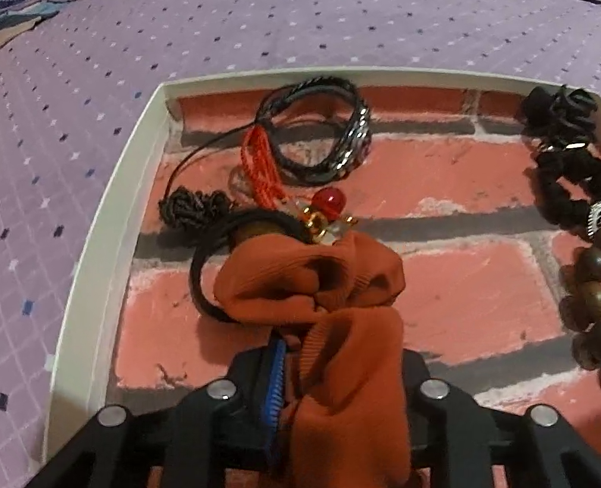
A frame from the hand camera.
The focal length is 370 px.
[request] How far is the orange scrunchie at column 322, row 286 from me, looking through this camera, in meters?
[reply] about 0.105 meters
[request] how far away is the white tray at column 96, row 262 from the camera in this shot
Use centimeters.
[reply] about 13.5 centimeters
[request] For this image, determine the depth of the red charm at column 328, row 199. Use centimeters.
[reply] about 16.9 centimeters
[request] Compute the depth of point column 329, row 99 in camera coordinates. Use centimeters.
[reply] about 21.7 centimeters
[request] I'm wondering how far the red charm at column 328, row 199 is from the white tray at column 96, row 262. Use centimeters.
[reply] about 10.7 centimeters
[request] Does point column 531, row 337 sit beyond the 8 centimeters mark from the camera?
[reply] yep
